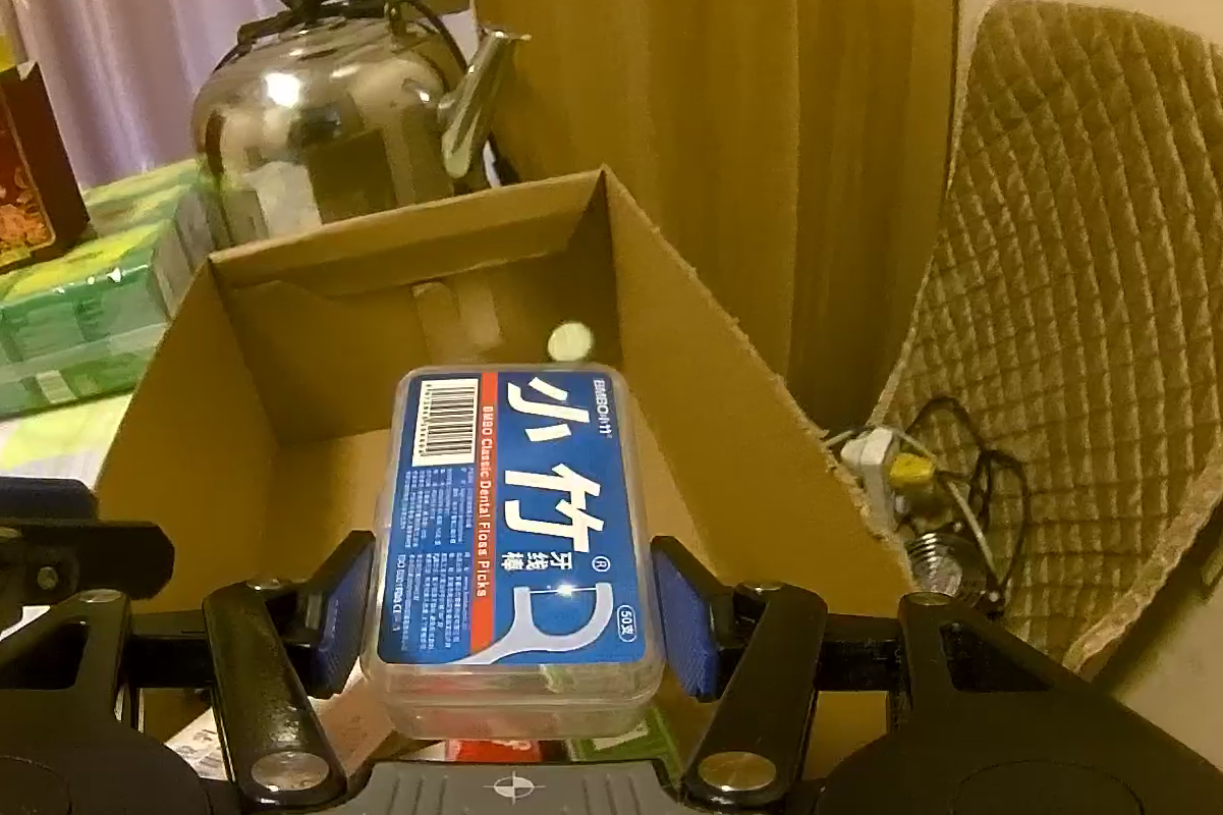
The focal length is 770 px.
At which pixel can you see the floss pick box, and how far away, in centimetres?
514,531, 13.6 cm
